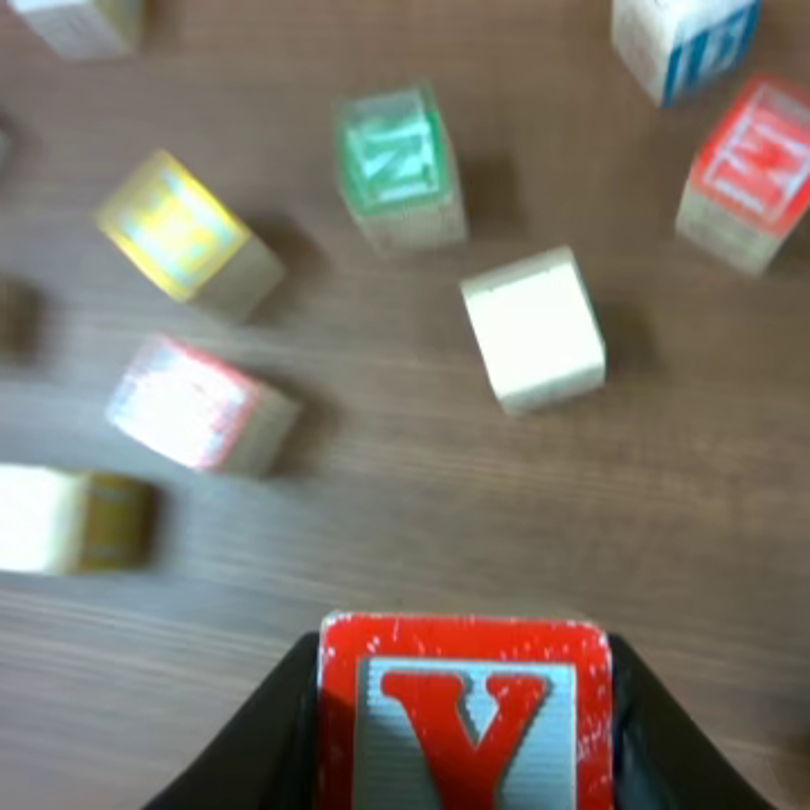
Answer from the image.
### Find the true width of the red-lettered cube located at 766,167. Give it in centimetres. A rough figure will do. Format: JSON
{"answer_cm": 3}

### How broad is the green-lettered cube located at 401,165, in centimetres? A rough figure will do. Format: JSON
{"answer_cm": 4}

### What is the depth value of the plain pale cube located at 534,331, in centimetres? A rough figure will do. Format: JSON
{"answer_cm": 19}

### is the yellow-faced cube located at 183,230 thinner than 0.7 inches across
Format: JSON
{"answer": false}

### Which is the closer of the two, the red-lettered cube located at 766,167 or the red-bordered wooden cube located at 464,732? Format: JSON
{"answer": "red-bordered wooden cube"}

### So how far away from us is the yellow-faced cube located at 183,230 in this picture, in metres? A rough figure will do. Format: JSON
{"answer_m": 0.22}

